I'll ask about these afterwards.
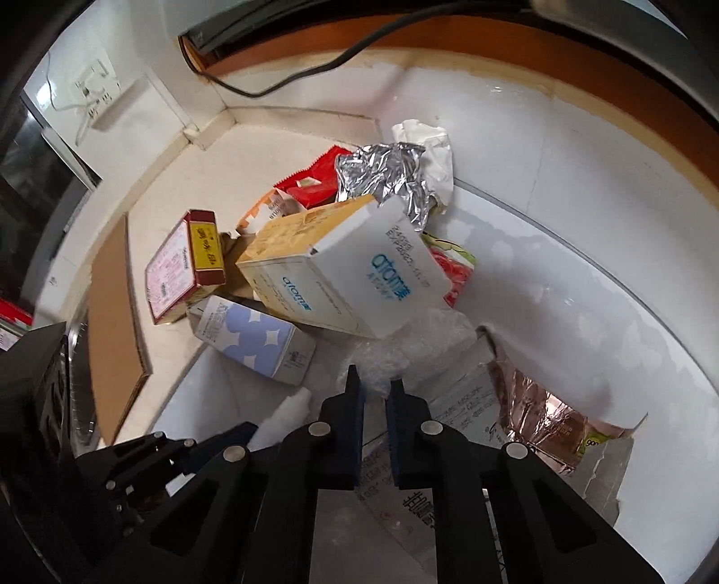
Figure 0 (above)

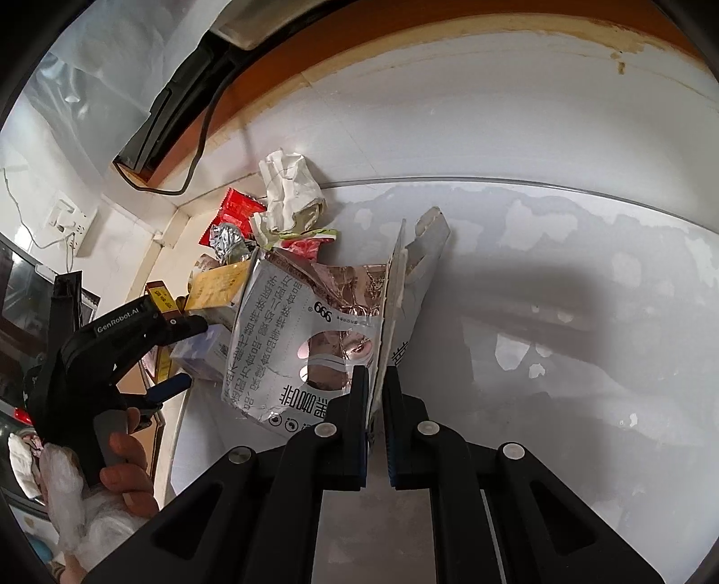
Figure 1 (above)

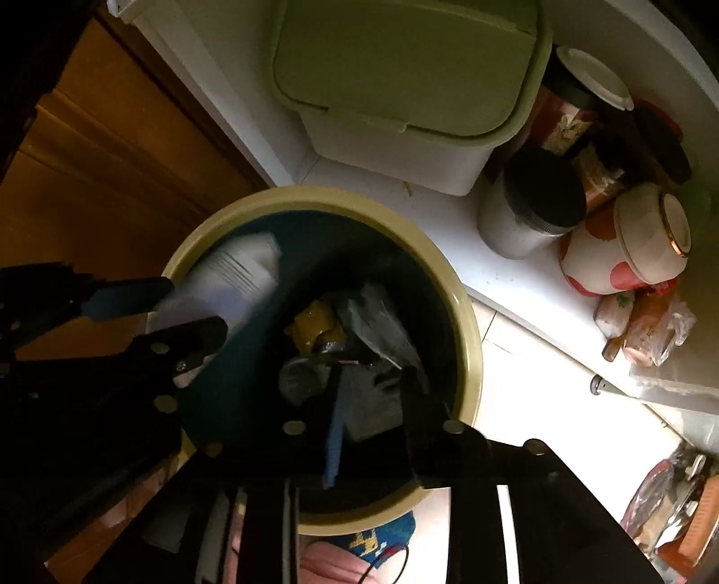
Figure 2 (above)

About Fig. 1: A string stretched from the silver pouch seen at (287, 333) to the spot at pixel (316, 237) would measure four inches.
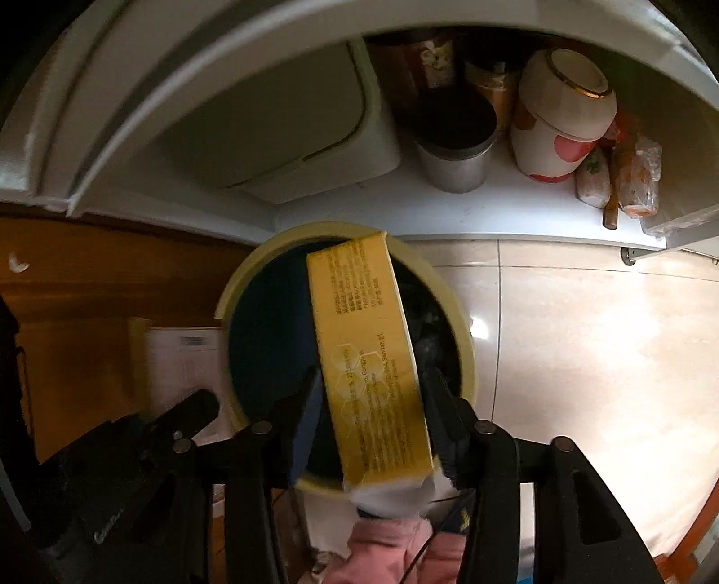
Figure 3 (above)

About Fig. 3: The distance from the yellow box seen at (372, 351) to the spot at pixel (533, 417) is seventeen inches.
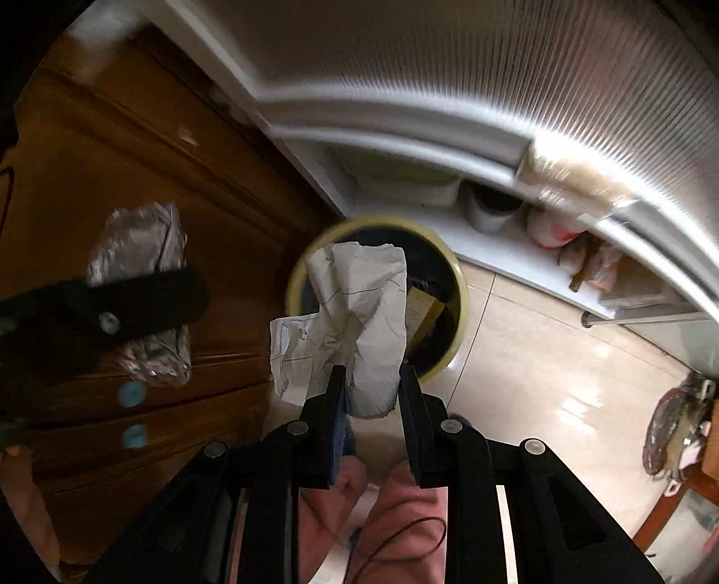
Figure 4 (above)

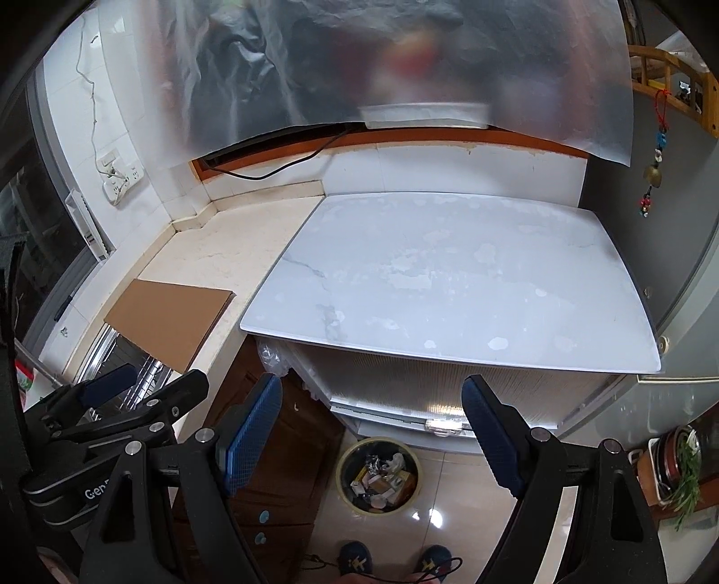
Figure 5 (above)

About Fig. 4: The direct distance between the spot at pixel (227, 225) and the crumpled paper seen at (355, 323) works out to thirteen inches.
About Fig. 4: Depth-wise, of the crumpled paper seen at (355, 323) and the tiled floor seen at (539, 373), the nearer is the crumpled paper.
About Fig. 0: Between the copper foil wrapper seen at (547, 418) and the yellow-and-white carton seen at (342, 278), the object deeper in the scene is the copper foil wrapper.
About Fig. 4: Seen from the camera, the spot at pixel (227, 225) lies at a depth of fourteen inches.
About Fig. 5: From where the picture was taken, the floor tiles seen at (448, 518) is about twenty-nine inches away.
